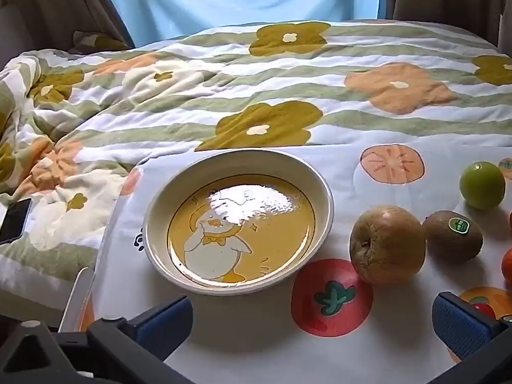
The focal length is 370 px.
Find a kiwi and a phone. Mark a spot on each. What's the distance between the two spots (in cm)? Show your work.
Kiwi: at (452, 234), depth ≈ 33.8 cm
Phone: at (14, 220), depth ≈ 66.3 cm
Gap in the image plane ≈ 82.8 cm
Depth gap = 66.3 - 33.8 = 32.5 cm
Distance = sqrt(gap in the image plane^2 + depth gap^2) = sqrt(82.8^2 + 32.5^2) = 88.9 cm
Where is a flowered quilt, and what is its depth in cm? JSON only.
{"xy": [58, 131], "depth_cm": 89.6}
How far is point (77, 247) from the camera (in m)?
0.605
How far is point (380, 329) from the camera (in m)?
0.313
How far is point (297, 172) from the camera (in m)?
0.418
